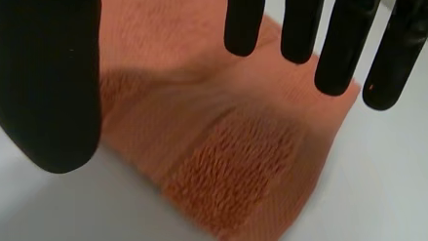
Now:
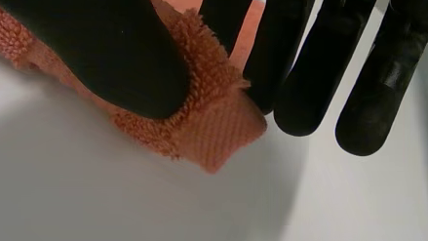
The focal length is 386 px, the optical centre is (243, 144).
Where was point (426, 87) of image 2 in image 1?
out of view
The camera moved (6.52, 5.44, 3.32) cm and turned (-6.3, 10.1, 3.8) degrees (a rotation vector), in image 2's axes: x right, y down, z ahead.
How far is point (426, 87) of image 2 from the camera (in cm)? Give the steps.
Match in image 1: out of view, so can't triangulate
Estimated depth ≈ 63.8 cm
